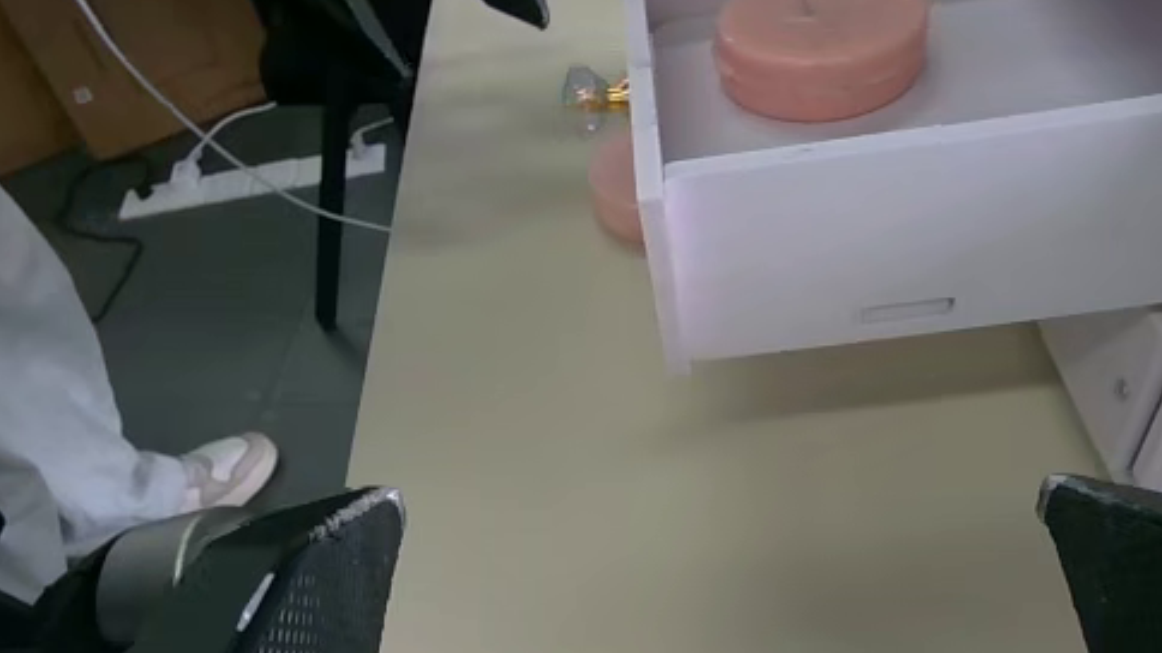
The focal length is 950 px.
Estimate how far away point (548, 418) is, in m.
0.28
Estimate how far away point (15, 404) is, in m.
0.95
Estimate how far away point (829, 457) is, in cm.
26.6
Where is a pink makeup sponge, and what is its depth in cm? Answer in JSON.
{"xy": [824, 34], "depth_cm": 23.7}
